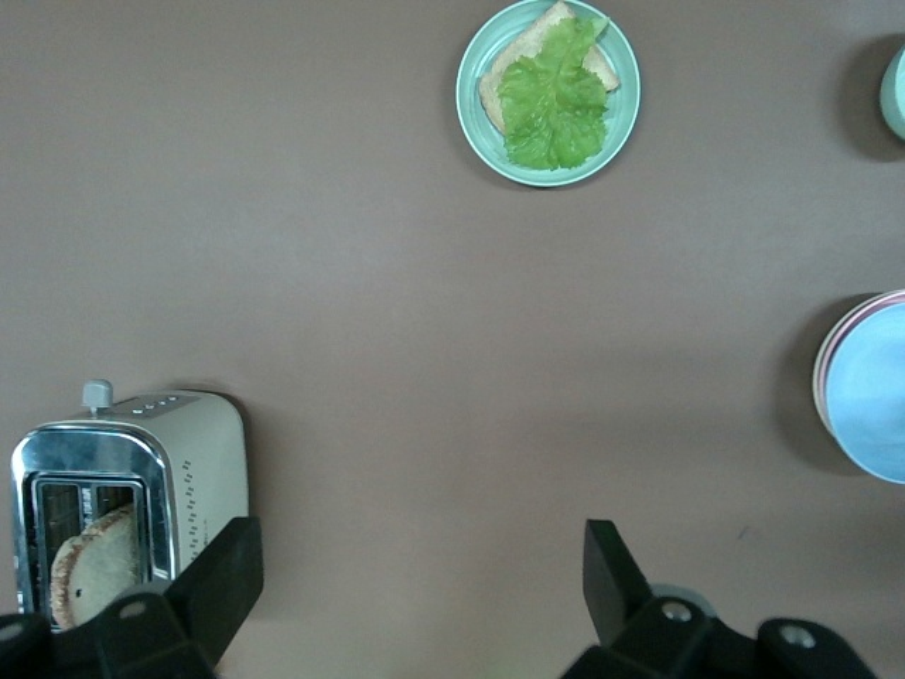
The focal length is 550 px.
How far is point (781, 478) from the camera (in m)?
0.65
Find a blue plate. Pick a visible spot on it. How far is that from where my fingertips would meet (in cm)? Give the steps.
Where the fingertips would meet: at (422, 552), depth ~ 16.4 cm
Blue plate: at (866, 375), depth ~ 61.4 cm
Forward = object depth - fingertip depth = 61.4 - 16.4 = 45.0 cm
Right of the fingertips ~ 47.3 cm
Down from the fingertips ~ -2.8 cm
Straight-line distance = sqrt(forward**2 + right**2 + down**2) = sqrt(45.0**2 + 47.3**2 + (-2.8)**2) = 65.3 cm
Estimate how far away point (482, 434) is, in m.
0.65
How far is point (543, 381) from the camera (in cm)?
64.4
